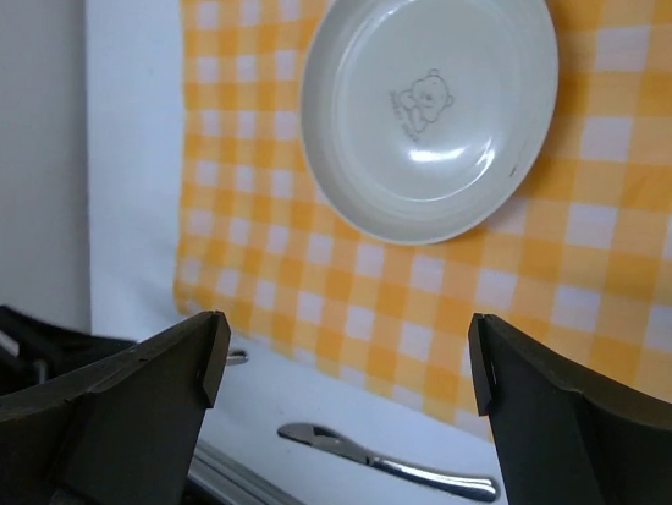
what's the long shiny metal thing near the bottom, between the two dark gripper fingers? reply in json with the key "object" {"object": "knife"}
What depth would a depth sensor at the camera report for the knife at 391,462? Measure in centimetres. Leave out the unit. 38.6
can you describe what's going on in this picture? a robot gripper is held over a white surface that looks set for a meal. there's a white dish with a little bear drawing on a yellow and white checked cloth, and a shiny metal knife lies beside the cloth.
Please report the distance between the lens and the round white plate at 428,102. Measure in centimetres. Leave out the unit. 33.5
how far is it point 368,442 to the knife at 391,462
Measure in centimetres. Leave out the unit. 2.7
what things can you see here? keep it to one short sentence i can see a white dish, a checked cloth, a knife, a white surface and two dark gripper fingers.
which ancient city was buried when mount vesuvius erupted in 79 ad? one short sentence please pompeii was buried by the eruption, along with nearby towns like herculaneum.
